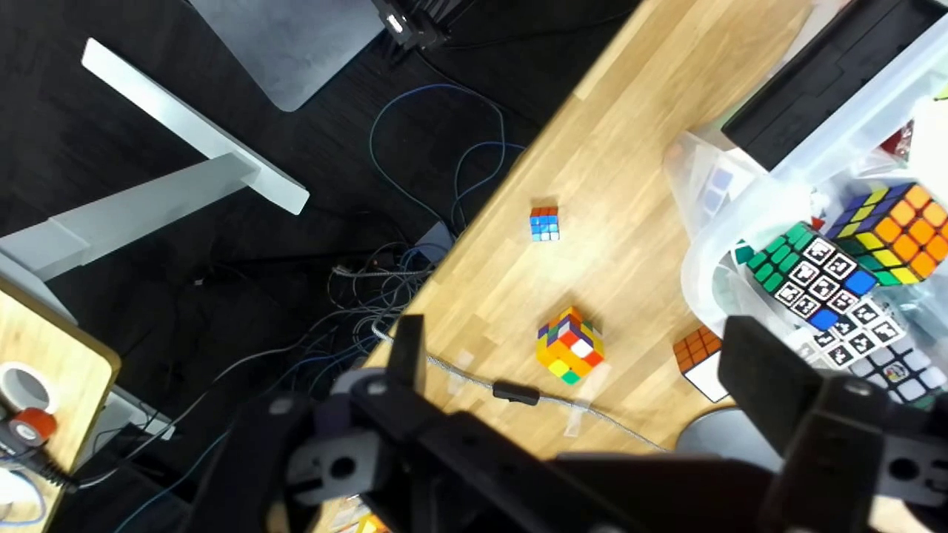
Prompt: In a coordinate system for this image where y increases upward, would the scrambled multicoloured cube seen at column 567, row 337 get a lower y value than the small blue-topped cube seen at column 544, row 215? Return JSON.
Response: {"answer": "yes"}

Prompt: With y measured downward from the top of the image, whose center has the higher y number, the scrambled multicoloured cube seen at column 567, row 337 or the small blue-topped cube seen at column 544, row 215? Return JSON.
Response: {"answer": "the scrambled multicoloured cube"}

